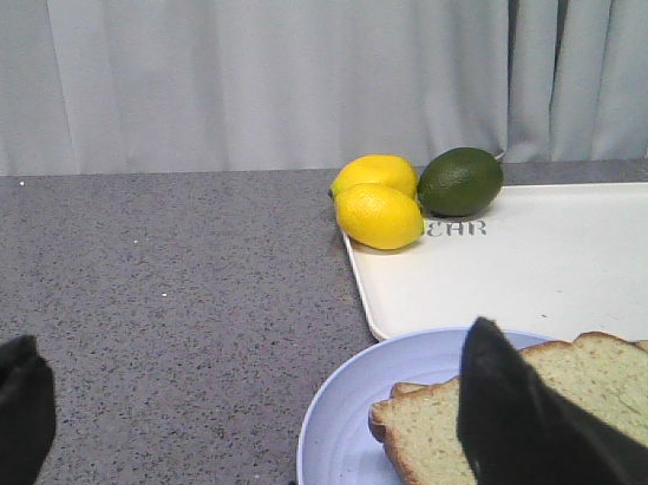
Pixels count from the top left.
How far is the plate from where the picture was taken? Round it.
It's 31 cm away.
What would you say the width of the lime is? Round it.
Roughly 8 cm.
